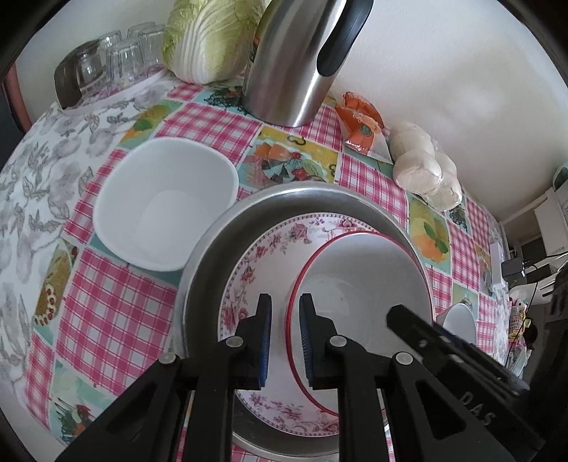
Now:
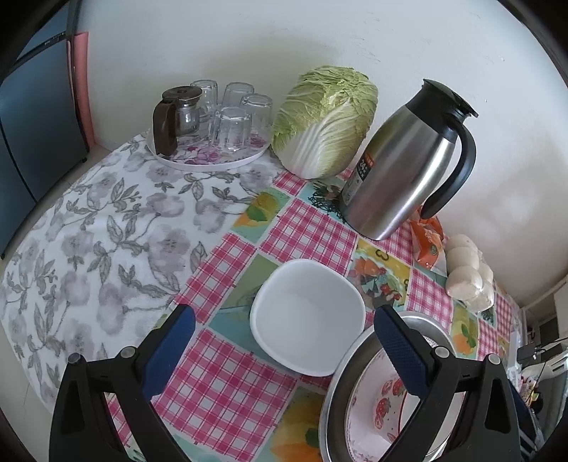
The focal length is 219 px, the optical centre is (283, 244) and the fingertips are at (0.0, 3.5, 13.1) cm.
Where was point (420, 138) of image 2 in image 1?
[305, 1]
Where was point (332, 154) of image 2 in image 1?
[217, 47]
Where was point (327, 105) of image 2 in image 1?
[198, 2]
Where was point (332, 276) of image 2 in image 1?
[195, 149]
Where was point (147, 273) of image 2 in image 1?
[47, 211]
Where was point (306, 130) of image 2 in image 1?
[185, 33]
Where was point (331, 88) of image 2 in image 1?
out of view
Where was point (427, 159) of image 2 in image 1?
[320, 19]
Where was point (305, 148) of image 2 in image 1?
[188, 51]
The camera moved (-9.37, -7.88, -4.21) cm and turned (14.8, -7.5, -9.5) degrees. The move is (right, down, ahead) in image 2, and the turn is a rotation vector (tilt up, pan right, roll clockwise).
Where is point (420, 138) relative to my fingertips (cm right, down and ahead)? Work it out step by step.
Same point in image 1: (305, 1)
Lens distortion: too large to triangulate
Depth: about 21.5 cm
Right of the camera: about 17.6 cm
Down from the camera: about -13.5 cm
From the fingertips = (right, down, depth) - fingertips = (17.6, -13.5, 21.5) - (0.0, 3.5, 13.1) = (17.6, -17.0, 8.4) cm
Would the fingertips close on that exact spot? no
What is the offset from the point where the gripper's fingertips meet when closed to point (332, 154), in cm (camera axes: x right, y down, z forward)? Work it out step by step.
Same point in image 1: (217, 47)
Lens distortion: too large to triangulate
Depth: about 30.9 cm
Right of the camera: about 7.5 cm
Down from the camera: about -13.9 cm
From the fingertips = (right, down, depth) - fingertips = (7.5, -13.9, 30.9) - (0.0, 3.5, 13.1) = (7.5, -17.4, 17.8) cm
Would the fingertips close on that exact spot? no
